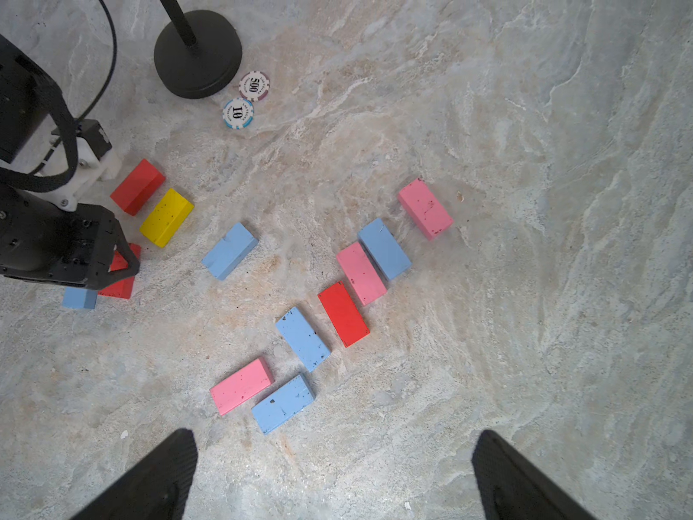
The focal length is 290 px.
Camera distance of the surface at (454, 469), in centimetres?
28.0 centimetres
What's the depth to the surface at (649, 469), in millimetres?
275 millimetres
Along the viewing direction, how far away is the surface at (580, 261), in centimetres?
31.7 centimetres
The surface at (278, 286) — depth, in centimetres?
32.6 centimetres
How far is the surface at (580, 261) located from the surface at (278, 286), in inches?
12.7 inches
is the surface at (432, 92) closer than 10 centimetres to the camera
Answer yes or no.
No
